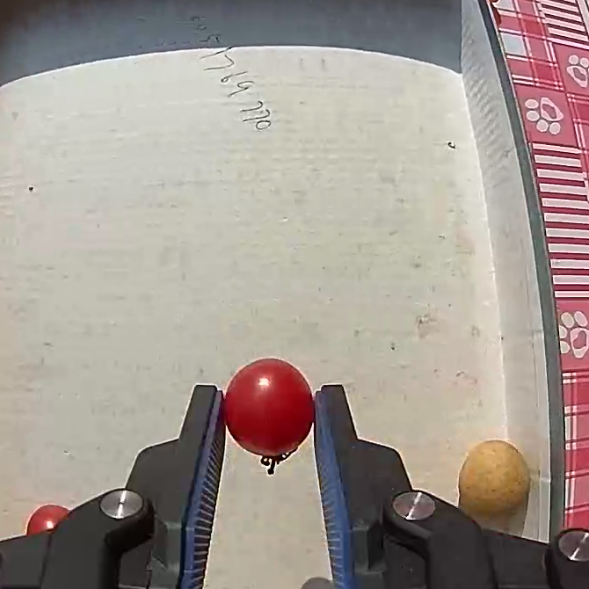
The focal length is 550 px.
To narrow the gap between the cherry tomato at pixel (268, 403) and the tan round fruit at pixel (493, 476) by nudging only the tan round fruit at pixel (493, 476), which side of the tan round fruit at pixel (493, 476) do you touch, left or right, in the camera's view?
right

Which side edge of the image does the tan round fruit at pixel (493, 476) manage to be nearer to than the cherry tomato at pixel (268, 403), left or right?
right

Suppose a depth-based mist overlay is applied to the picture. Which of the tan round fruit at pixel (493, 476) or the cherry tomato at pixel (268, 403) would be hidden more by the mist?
the tan round fruit

